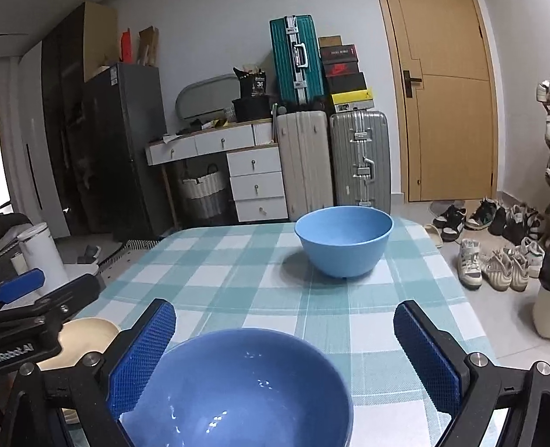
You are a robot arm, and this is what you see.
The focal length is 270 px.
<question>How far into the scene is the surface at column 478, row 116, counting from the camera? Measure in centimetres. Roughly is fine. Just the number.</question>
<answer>158</answer>
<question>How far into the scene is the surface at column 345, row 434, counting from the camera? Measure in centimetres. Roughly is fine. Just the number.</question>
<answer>12</answer>
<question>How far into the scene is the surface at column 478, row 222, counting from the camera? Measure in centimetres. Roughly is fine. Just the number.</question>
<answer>135</answer>
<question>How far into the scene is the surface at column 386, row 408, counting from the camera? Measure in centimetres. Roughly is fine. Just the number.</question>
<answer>20</answer>
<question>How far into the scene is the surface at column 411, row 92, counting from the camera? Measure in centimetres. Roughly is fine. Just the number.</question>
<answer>166</answer>
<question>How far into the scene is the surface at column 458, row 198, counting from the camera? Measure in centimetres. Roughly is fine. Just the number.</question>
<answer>187</answer>
